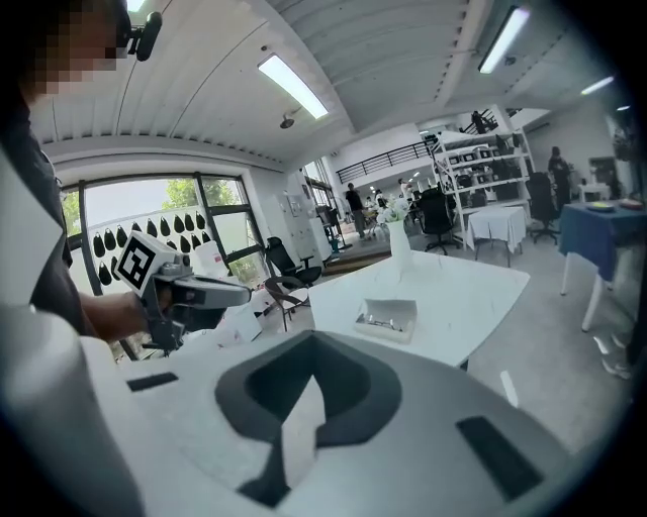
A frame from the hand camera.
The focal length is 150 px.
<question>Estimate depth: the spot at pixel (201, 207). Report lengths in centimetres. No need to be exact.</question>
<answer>198 centimetres</answer>
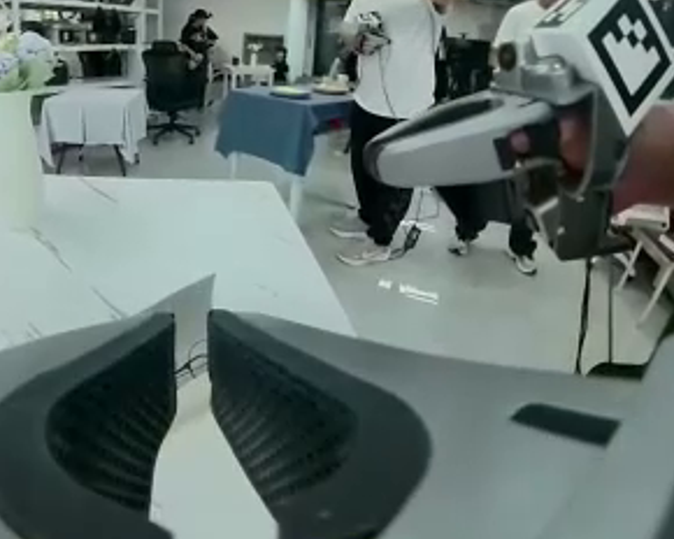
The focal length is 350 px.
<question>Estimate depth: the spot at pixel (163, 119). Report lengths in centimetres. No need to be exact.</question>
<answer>347 centimetres</answer>
